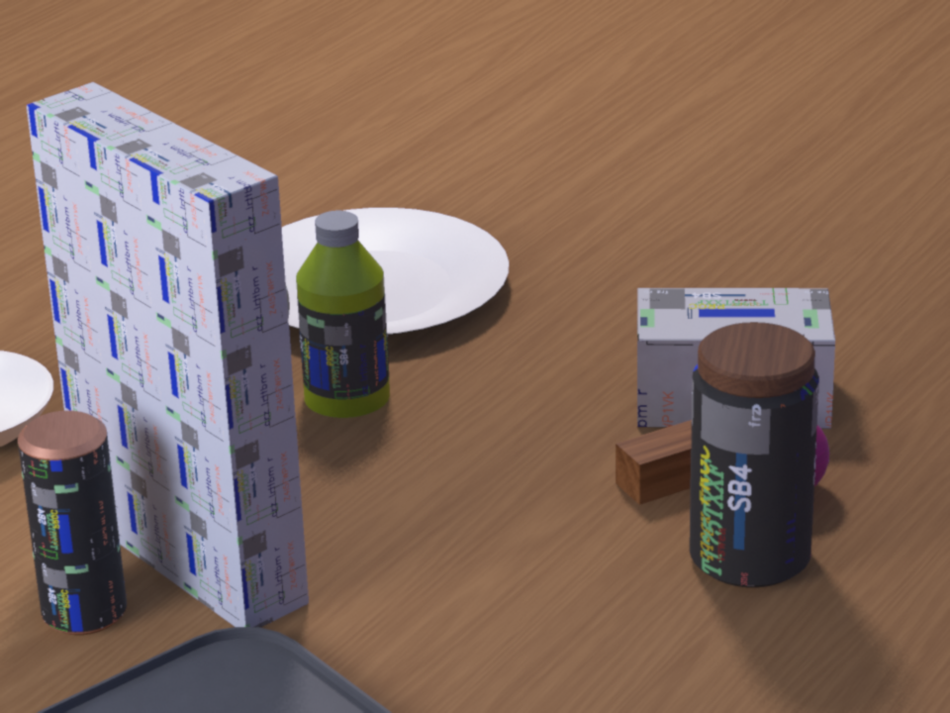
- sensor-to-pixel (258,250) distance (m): 1.45
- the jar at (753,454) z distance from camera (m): 1.53
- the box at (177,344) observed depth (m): 1.50
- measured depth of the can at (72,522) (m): 1.52
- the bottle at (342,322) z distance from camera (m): 1.74
